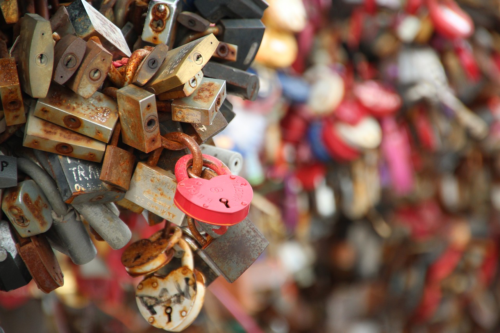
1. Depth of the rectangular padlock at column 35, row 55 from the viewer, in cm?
It's about 47 centimetres away.
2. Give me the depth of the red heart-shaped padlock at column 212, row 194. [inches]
Depth: 18 inches.
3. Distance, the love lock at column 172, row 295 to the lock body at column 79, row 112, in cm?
Close to 16 centimetres.
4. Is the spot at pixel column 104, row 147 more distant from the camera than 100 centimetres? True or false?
False
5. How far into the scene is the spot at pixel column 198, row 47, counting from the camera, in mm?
Maybe 489 millimetres.
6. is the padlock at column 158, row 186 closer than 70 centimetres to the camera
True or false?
True
